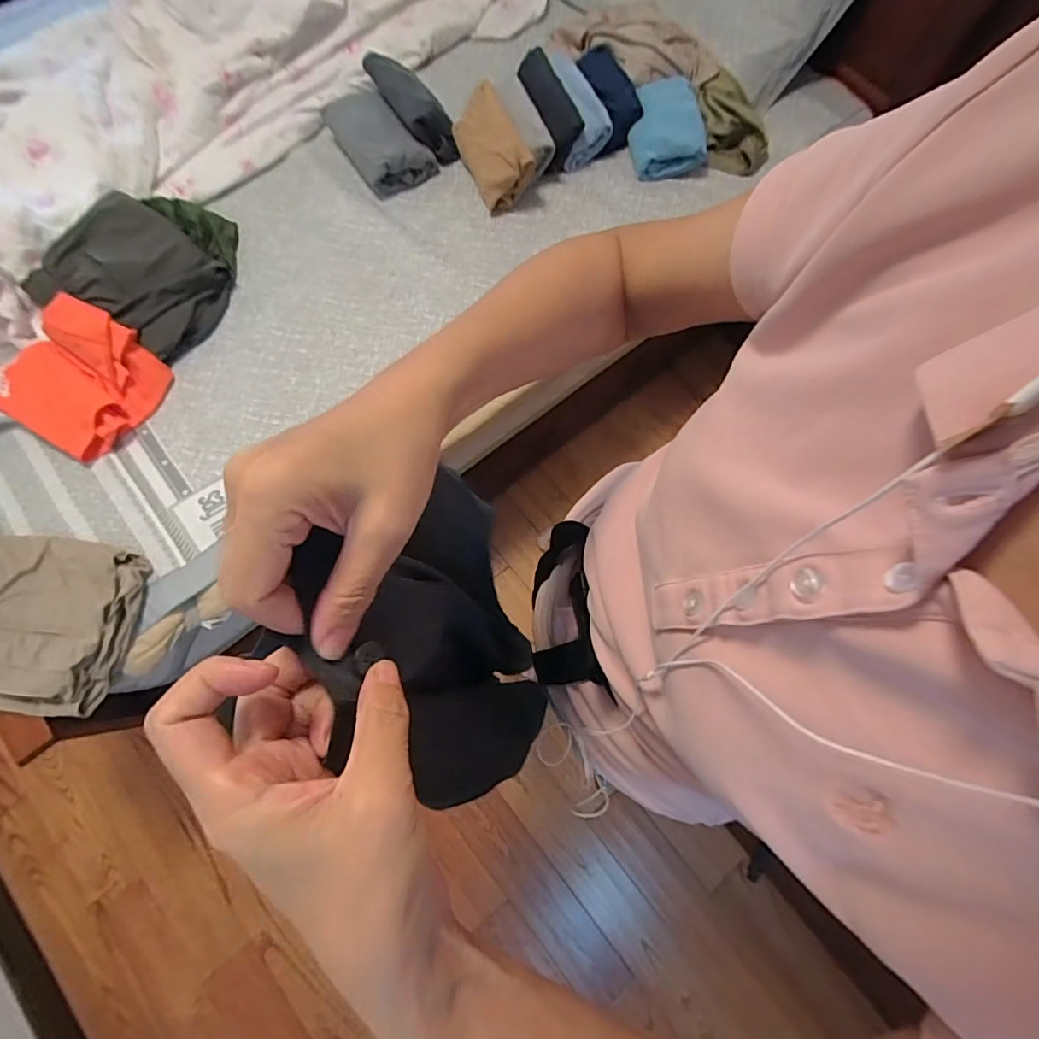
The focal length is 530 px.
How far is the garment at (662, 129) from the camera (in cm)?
117.0
